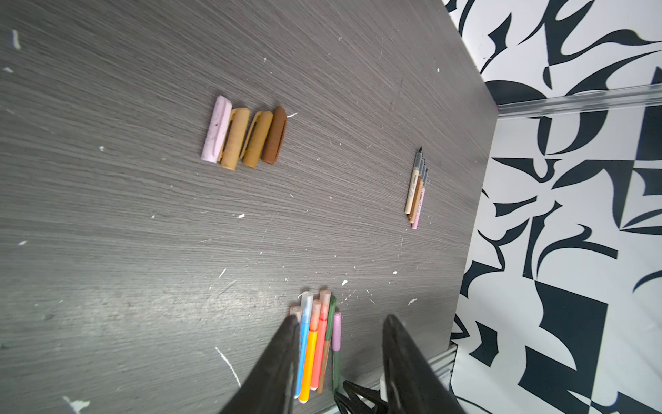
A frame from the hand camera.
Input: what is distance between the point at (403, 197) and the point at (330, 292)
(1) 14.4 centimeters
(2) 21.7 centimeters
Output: (2) 21.7 centimeters
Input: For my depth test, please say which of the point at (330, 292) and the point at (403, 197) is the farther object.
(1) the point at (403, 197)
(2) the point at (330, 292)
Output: (1) the point at (403, 197)
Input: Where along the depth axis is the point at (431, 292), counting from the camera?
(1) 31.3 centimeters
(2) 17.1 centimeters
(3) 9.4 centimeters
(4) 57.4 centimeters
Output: (4) 57.4 centimeters
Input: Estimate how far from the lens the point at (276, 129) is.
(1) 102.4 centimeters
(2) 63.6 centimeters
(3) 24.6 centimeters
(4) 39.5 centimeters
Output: (3) 24.6 centimeters
